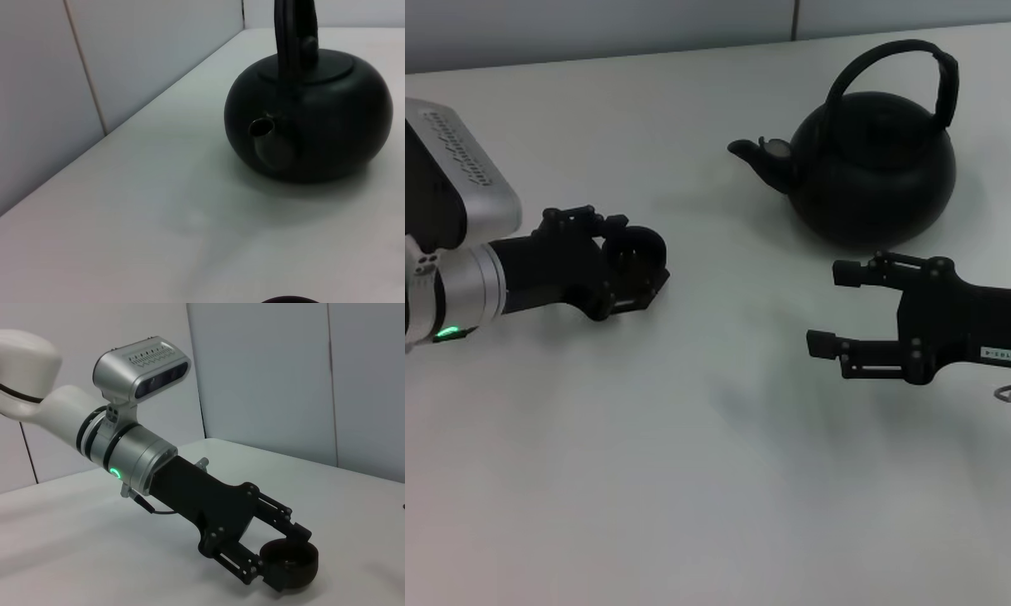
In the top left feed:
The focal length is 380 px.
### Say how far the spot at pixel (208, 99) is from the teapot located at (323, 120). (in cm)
Straight line: 22.5 cm.

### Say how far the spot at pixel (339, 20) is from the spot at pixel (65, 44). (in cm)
Straight line: 46.0 cm.

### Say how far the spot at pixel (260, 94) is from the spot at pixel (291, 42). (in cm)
Straight line: 4.4 cm.

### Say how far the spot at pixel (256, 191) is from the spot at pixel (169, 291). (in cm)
Straight line: 11.1 cm.

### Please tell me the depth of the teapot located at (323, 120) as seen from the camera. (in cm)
It's 27.1 cm away.

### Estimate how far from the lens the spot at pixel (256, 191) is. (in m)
The spot at pixel (256, 191) sits about 0.315 m away.

